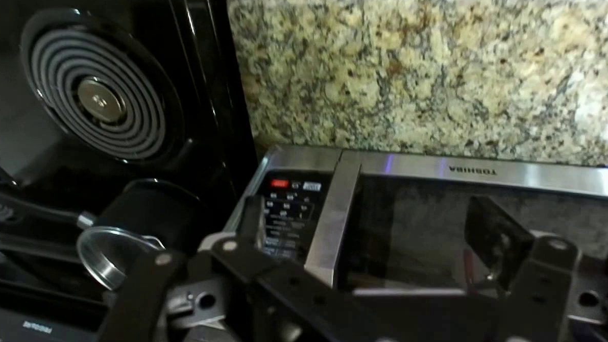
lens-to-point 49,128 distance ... 0.559 metres.
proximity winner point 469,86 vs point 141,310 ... Point 141,310.
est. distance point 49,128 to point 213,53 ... 0.308 metres.
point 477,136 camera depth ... 0.444 metres.
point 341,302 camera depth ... 0.085 metres.
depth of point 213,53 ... 0.444 metres.
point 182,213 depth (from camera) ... 0.554 metres.
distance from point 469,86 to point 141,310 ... 0.410 metres.
